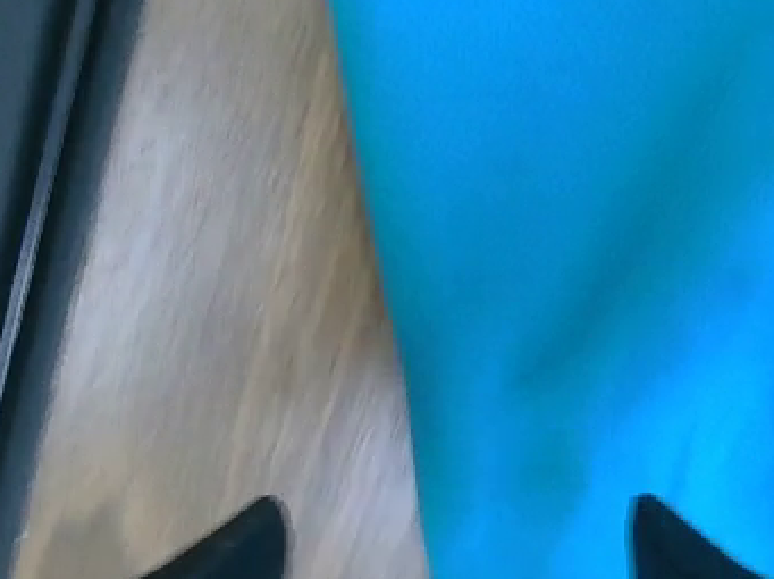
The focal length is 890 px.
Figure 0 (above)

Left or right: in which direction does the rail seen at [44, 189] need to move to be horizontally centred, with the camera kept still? Right.
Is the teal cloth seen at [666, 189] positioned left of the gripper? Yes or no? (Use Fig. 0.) No.
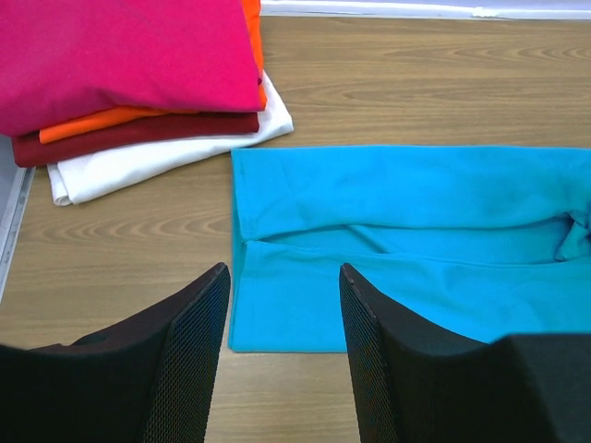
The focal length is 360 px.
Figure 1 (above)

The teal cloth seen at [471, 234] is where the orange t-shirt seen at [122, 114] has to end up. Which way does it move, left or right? Right.
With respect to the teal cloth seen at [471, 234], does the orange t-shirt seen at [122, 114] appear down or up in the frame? Up.
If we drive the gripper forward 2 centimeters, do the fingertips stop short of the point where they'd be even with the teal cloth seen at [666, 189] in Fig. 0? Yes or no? Yes.
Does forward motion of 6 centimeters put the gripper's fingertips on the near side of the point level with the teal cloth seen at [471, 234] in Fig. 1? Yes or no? Yes.
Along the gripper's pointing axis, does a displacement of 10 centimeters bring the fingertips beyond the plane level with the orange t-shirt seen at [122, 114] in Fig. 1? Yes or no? No.
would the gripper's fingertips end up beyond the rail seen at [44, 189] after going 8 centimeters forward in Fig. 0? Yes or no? Yes.
